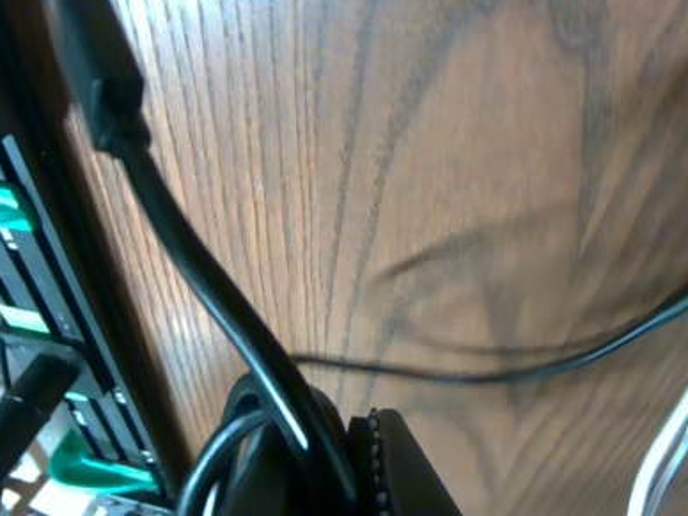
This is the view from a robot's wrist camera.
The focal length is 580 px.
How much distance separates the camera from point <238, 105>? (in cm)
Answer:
Roughly 19.9cm.
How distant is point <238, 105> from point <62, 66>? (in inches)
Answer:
They're about 2.7in apart.
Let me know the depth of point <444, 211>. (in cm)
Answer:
Point <444, 211> sits about 20.9cm away.
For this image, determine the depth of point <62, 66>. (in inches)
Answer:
Point <62, 66> sits about 8.1in away.
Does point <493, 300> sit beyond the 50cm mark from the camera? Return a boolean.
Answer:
False
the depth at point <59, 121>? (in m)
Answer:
It's 0.225m away.
